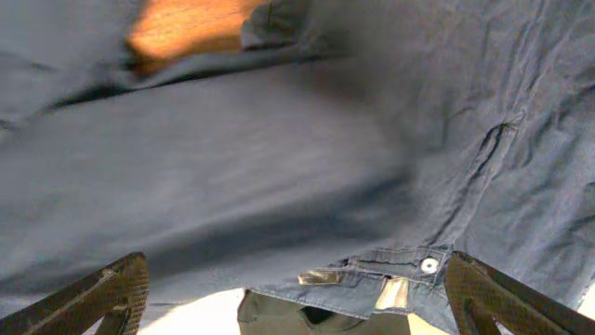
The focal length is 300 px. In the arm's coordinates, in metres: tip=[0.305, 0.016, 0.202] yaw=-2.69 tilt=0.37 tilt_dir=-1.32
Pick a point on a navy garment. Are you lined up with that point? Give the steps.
Navy garment: pixel (271, 161)
Spot straight below the gripper: (280, 192)
Offset right in the picture ≈ -0.007 m
Offset up in the picture ≈ 0.028 m
Picture right, in the arm's axes = (cos(yaw), sin(yaw)) = (cos(-2.69), sin(-2.69)) = (-0.900, -0.436)
Picture up, in the arm's axes = (-sin(yaw), cos(yaw)) = (0.436, -0.900)
Move = offset right × picture right + offset up × picture up = -0.007 × (-0.900, -0.436) + 0.028 × (0.436, -0.900) = (0.019, -0.022) m
New position = tip + move = (0.305, 0.016) + (0.019, -0.022) = (0.324, -0.006) m
Distance to move = √(0.019² + (-0.022)²) = 0.029 m
Lined up (within 0.02 m)? 0.029 ≥ 0.02, so no
